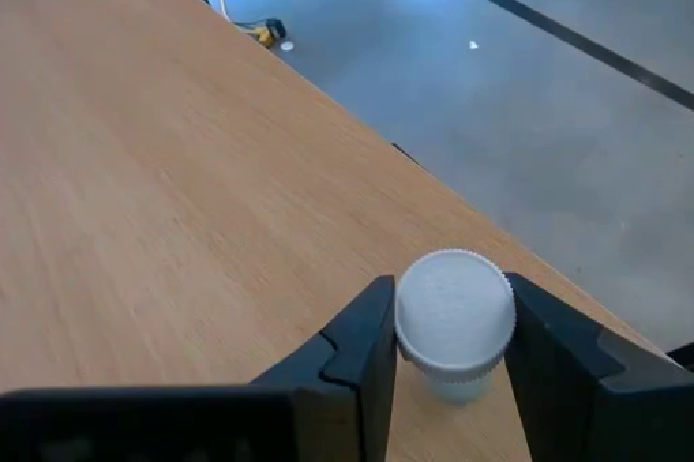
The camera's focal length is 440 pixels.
Planning a pinch grasp on the white cap: how wide is it? I need it in cm.
Answer:
I'd say 2.5 cm.
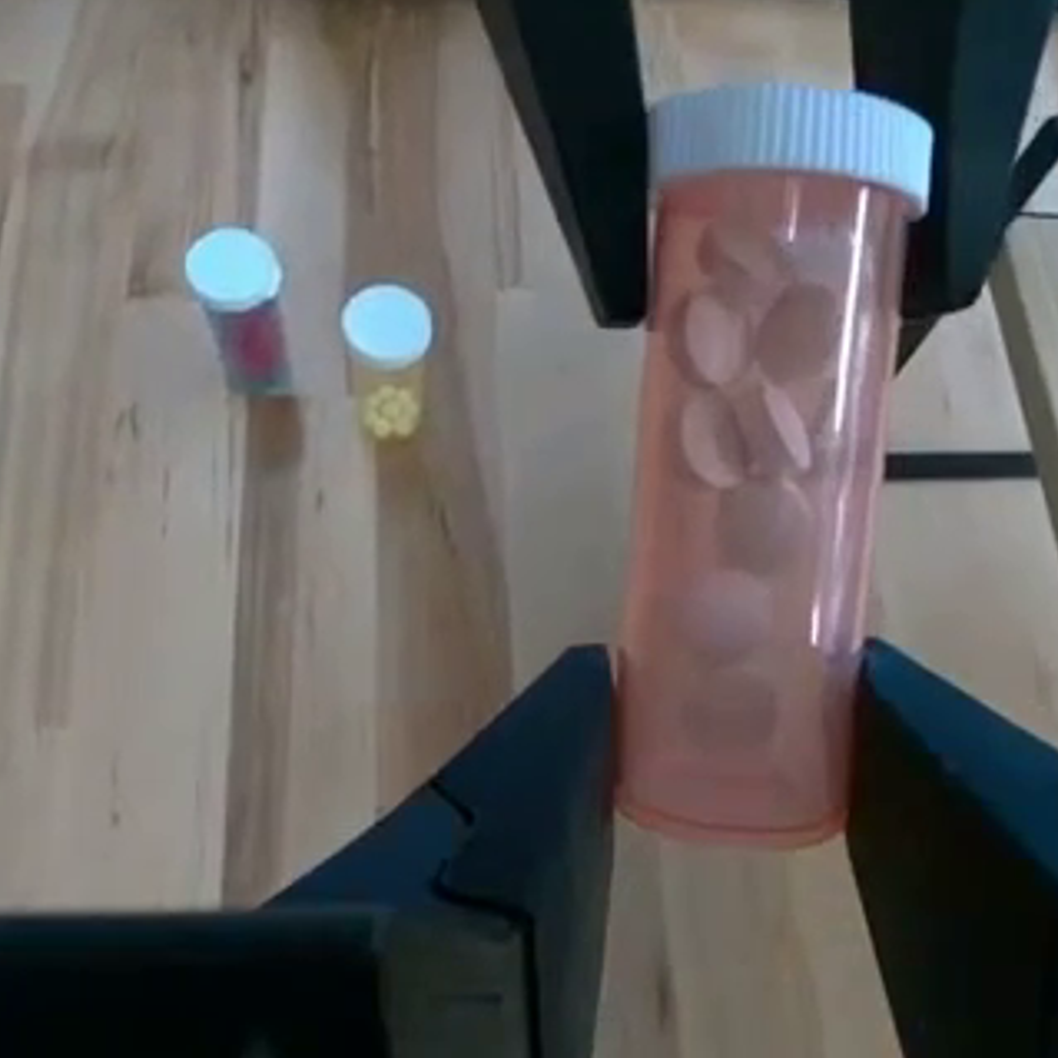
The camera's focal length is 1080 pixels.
Planning a pinch grasp on the pink medicine bottle: how wide is it? I need it in cm.
Answer:
I'd say 2.4 cm.
